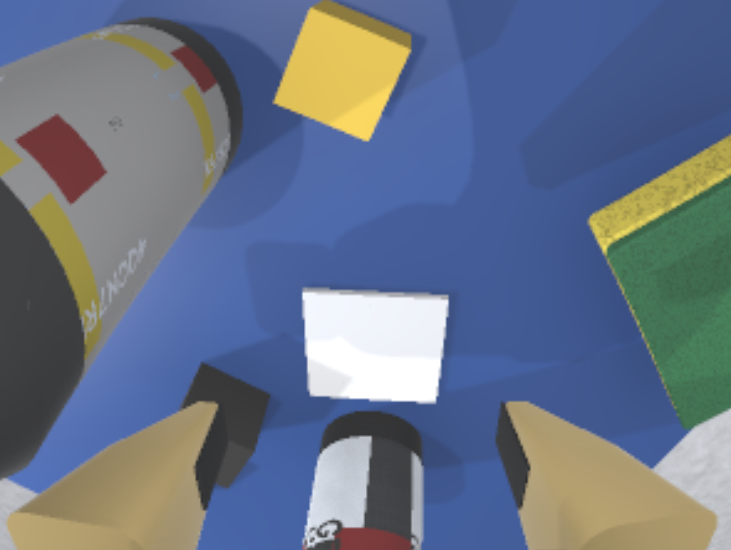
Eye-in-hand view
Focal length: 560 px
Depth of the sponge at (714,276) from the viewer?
about 16.0 centimetres
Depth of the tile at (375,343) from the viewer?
about 21.5 centimetres
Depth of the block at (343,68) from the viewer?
about 13.6 centimetres
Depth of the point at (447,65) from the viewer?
about 15.9 centimetres
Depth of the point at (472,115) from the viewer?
about 16.7 centimetres
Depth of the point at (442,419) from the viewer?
about 24.0 centimetres
